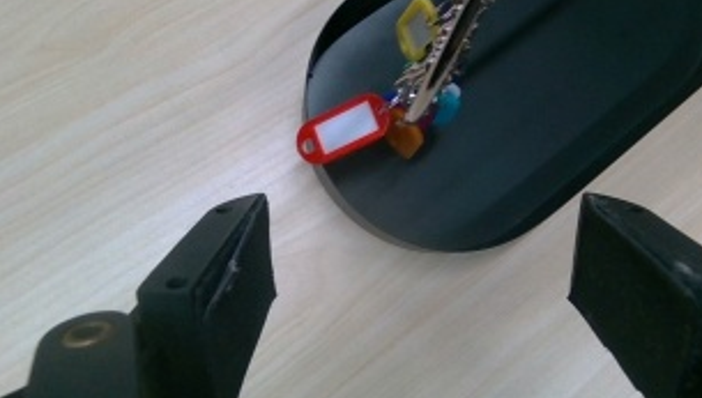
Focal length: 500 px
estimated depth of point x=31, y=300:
24.2 cm
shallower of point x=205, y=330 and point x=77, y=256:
point x=205, y=330
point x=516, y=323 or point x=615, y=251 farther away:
point x=516, y=323
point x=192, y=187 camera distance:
25.9 cm
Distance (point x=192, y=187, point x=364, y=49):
12.0 cm
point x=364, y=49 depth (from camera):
27.9 cm
